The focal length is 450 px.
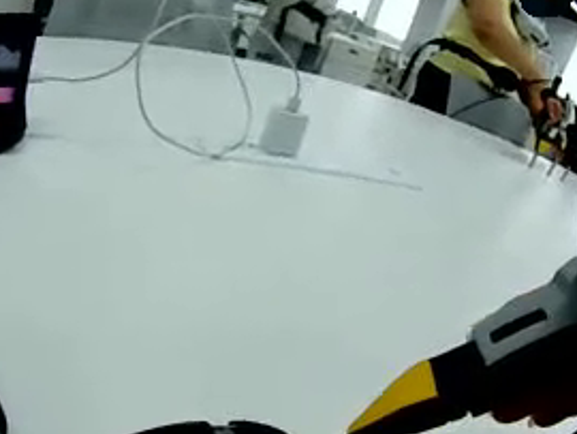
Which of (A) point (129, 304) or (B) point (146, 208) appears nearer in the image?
(A) point (129, 304)

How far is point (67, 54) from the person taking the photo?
73.9 cm

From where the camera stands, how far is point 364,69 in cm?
326.0

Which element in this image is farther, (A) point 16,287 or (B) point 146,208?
(B) point 146,208

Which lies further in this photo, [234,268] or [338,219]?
[338,219]

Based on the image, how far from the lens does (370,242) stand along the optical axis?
42.0 cm

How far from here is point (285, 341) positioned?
0.270m

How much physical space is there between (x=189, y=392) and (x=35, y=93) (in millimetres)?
503

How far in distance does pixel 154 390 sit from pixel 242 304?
0.302ft

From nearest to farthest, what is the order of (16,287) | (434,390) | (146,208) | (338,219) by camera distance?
(434,390) < (16,287) < (146,208) < (338,219)

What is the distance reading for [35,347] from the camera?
20.6 cm

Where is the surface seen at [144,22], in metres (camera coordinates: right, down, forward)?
(-0.355, -0.512, 1.048)

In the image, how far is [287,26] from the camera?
2.696 meters

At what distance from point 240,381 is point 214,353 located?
2.3cm

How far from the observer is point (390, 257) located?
0.407m

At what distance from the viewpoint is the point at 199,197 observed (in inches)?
15.53

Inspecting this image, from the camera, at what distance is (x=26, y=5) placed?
3645 millimetres

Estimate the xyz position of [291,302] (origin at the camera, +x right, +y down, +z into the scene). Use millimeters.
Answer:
(2, 58, 305)

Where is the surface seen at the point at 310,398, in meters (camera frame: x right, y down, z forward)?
(0.013, 0.100, 0.236)

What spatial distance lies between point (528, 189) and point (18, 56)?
3.261 feet

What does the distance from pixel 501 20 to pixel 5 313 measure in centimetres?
153.0

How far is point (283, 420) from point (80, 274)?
15.6 centimetres

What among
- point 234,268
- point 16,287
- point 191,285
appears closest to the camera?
point 16,287
